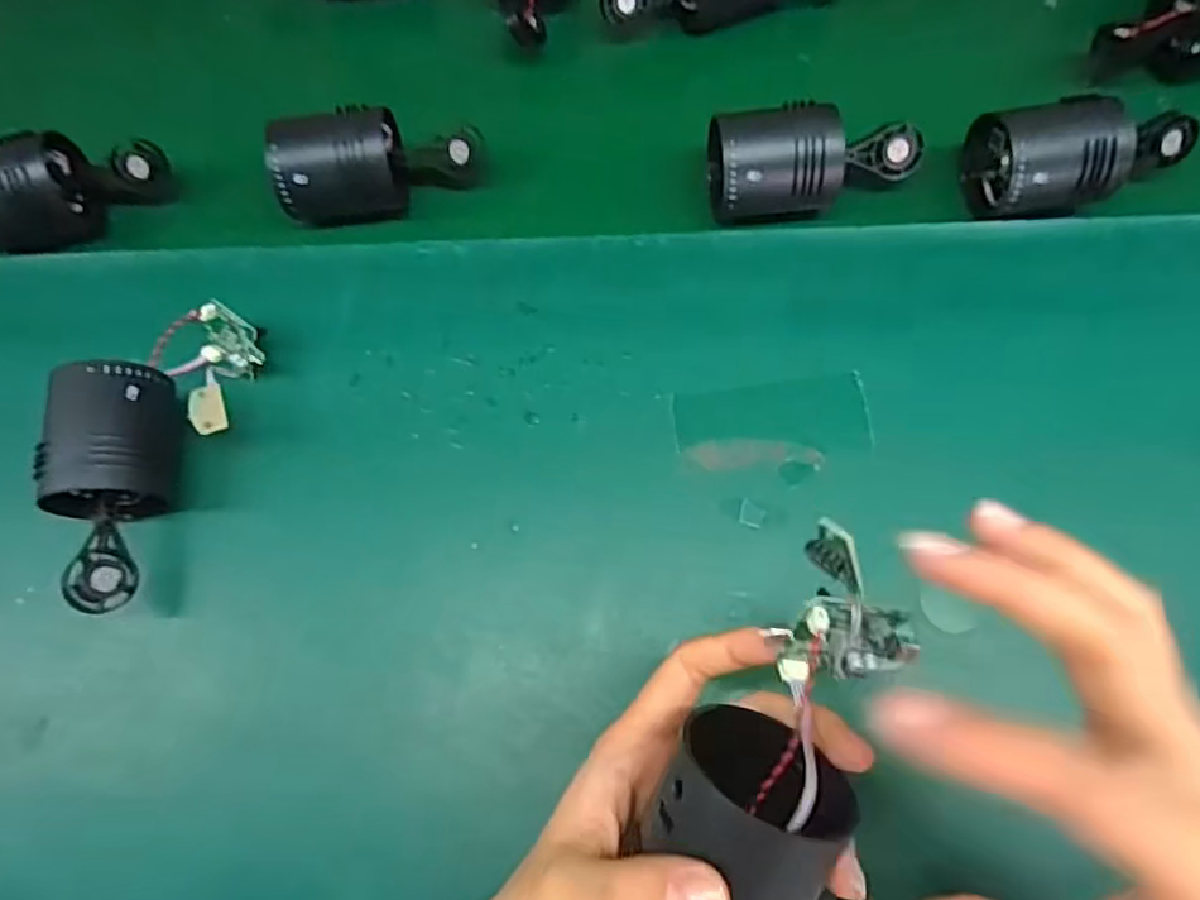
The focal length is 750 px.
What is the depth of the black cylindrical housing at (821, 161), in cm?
41.6
